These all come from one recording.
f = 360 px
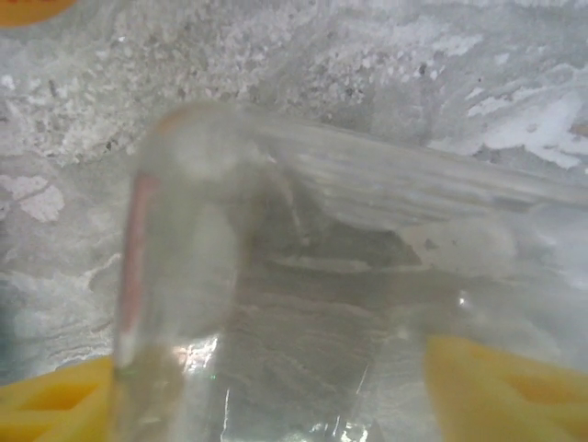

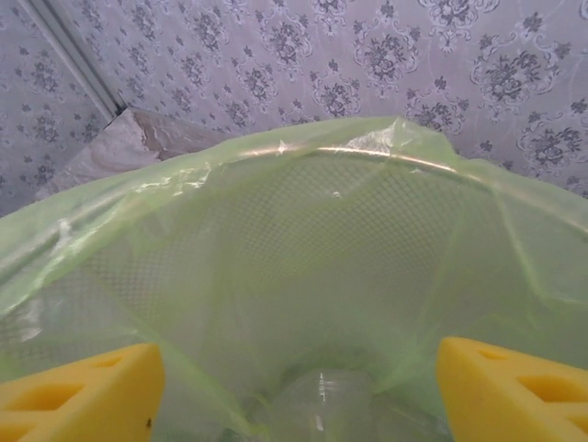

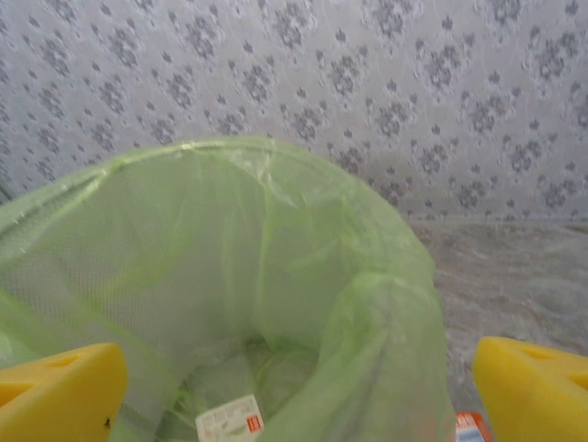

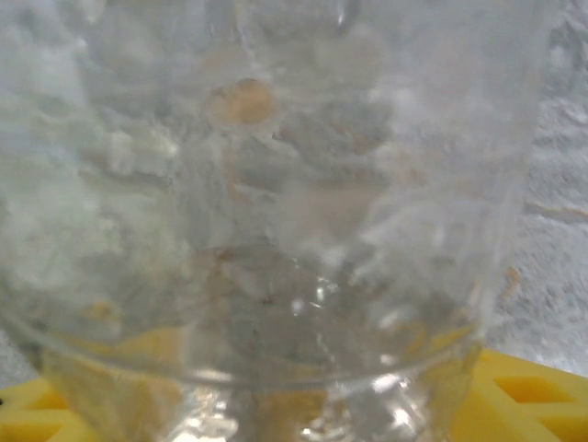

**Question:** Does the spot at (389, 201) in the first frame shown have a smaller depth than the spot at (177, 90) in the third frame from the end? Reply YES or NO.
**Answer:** YES

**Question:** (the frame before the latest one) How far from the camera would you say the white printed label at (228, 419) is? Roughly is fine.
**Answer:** 334 millimetres

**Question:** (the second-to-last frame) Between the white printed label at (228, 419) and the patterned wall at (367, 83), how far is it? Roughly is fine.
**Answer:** 406 millimetres

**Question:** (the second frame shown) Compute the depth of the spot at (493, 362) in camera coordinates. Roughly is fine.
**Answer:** 74 millimetres

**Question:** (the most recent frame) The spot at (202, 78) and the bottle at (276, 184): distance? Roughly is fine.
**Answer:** 33 millimetres

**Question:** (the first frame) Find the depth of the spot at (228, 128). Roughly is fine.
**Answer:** 86 millimetres

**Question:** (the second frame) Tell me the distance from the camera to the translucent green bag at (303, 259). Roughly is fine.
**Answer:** 184 millimetres

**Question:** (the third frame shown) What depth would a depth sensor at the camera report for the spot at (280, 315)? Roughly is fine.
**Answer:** 357 millimetres

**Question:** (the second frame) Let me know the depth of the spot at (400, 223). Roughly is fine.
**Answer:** 138 millimetres

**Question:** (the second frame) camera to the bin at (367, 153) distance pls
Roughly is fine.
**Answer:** 132 millimetres

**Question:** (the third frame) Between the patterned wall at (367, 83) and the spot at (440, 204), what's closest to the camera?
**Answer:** the patterned wall at (367, 83)

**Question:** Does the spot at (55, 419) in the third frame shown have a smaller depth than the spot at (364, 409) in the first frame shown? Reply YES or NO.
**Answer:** YES

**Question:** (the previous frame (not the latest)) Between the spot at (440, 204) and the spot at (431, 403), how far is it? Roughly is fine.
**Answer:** 468 millimetres

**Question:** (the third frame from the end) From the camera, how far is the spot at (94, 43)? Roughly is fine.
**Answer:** 594 millimetres

